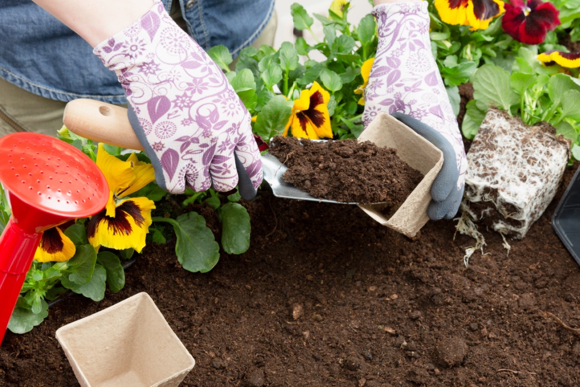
1. What's the camera depth reading for the yellow pansy flower at (118, 209)? A rough figure will do. Spell it out.
Sixty centimetres
2. Distance of the pile of soil on trowel at (346, 170) from the lens? A rough figure will do. Spell it out.
Sixty-one centimetres
3. Checking: how far is the spot at (89, 194) from my camera right now? A rough figure will do. Spell it out.
Forty-six centimetres
4. Tell me if the spot at (185, 142) is nearer to the camera than 100 centimetres. Write 1 for yes and 0 for no.
1
